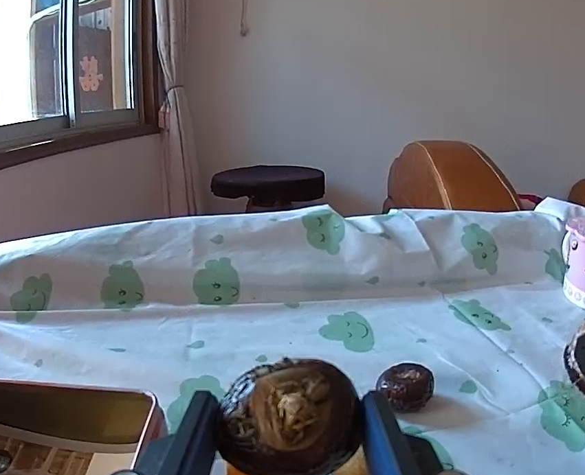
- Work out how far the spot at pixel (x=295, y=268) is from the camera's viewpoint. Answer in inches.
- 15.8 in
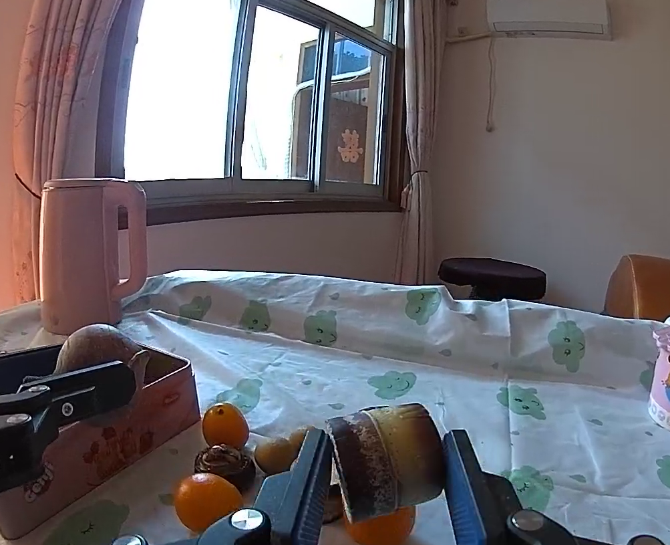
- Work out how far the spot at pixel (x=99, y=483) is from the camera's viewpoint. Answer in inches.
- 8.5 in
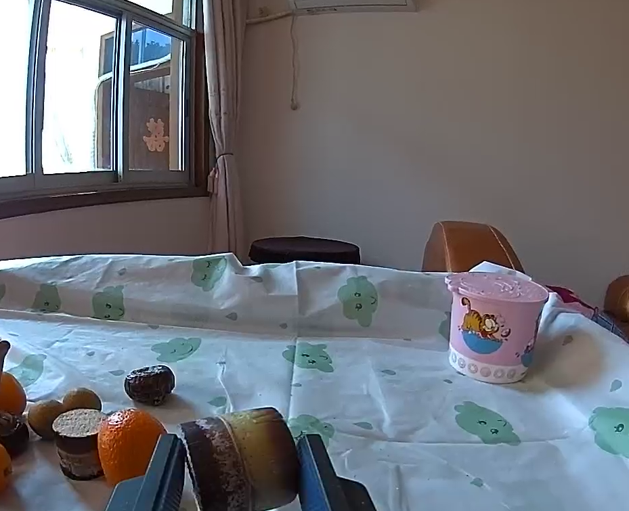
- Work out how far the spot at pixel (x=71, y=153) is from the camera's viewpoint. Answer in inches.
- 62.6 in
